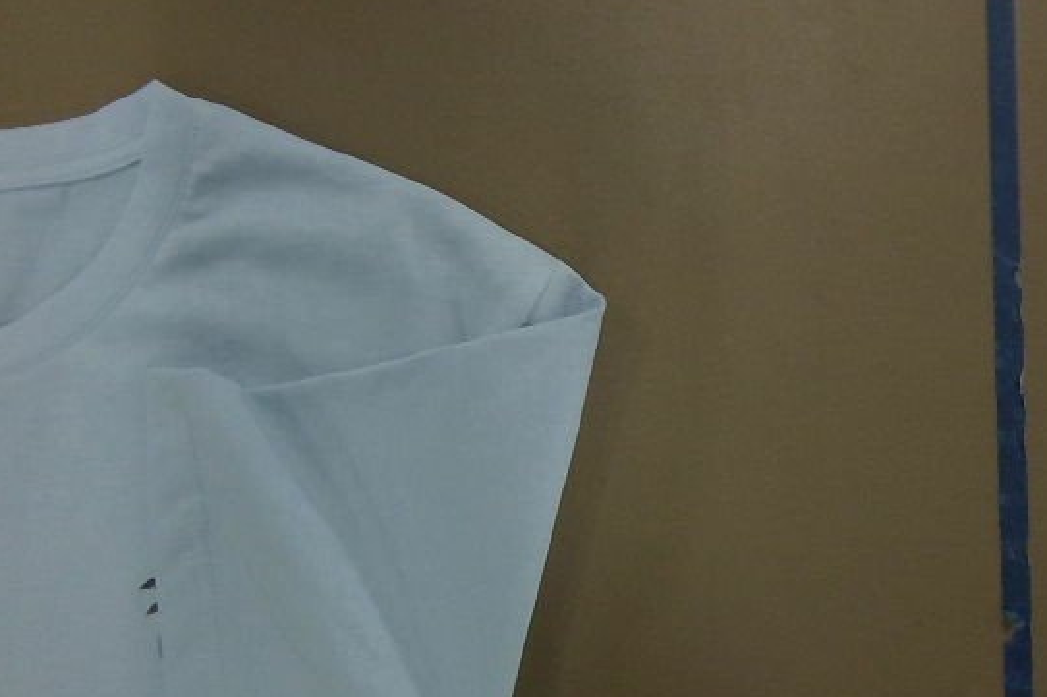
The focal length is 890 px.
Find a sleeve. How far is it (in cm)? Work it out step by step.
Location: (358, 516)
Endpoints: (172, 548), (547, 548)
Span in the image = 547 - 172 = 375 px
Actual span ≈ 13.7 cm
Distance from the camera = focal length × actual span / span in the image = 890 × 13.7 / 375 = 32.5 cm
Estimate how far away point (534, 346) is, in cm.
32.2
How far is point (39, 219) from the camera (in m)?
0.336
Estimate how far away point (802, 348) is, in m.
0.320
